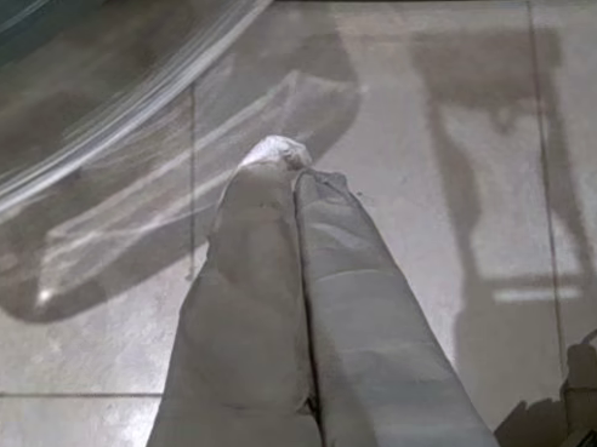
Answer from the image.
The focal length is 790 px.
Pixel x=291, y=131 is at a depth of 0.75 m.
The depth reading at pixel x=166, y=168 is 0.73 m.
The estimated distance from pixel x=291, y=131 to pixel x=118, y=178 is 0.17 m.
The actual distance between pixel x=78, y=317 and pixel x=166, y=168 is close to 0.16 m.
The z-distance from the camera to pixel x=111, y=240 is 0.71 m.
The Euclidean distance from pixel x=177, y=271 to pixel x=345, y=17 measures 0.30 m.
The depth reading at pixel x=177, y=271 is 0.71 m.
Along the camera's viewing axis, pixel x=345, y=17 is 0.78 m out.
